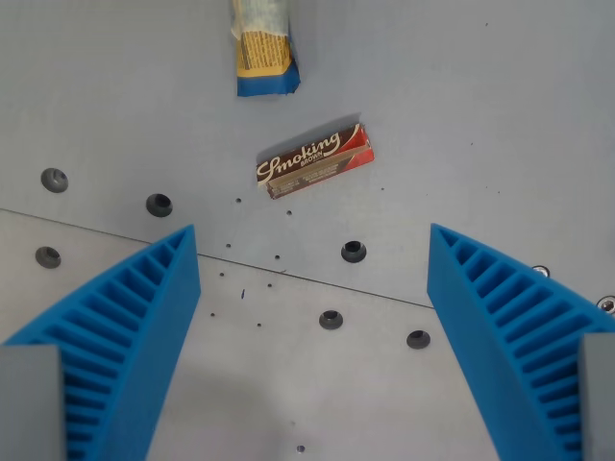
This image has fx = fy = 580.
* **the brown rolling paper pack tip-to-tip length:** 8 cm
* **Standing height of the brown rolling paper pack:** 2 cm
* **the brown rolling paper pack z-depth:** 36 cm
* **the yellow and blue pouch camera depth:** 34 cm
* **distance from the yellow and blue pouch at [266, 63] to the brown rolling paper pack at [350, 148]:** 7 cm
